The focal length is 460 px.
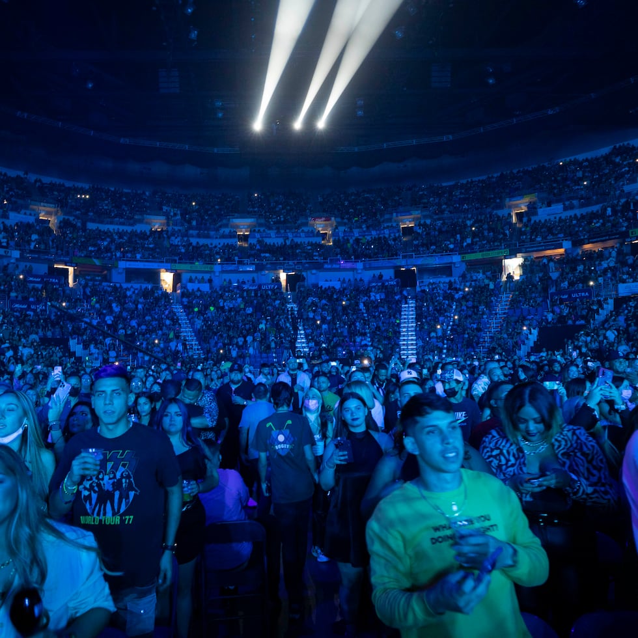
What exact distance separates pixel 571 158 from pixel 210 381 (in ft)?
108

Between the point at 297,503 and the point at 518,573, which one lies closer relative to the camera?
the point at 518,573

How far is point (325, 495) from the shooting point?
4207mm

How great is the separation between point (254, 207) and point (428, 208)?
14.0 meters

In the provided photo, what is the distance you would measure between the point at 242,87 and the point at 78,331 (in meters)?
16.9

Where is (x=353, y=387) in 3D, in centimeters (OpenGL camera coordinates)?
(31, -62, -422)

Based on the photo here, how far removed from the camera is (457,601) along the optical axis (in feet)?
4.89

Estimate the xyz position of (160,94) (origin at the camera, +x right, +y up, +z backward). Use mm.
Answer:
(-9513, 13459, -27875)

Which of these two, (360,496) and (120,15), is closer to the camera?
(360,496)

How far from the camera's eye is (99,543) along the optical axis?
2.78 metres

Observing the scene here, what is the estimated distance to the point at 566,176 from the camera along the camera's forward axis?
32.1 m

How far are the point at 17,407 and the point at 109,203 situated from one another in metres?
36.5

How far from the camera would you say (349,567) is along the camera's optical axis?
11.4ft

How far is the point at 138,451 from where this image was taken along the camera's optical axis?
2848mm

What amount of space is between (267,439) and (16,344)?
19.6 m

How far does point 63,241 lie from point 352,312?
64.1 ft

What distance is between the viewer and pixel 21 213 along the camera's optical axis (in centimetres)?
3086

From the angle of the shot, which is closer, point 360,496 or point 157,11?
point 360,496

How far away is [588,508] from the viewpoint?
2.90m

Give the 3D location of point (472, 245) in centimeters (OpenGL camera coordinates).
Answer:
(1068, 508, -3222)

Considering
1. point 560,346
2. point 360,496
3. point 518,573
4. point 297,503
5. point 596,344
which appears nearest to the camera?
point 518,573

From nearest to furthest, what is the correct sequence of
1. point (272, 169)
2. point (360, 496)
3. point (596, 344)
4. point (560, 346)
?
1. point (360, 496)
2. point (596, 344)
3. point (560, 346)
4. point (272, 169)

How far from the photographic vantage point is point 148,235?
34531 mm
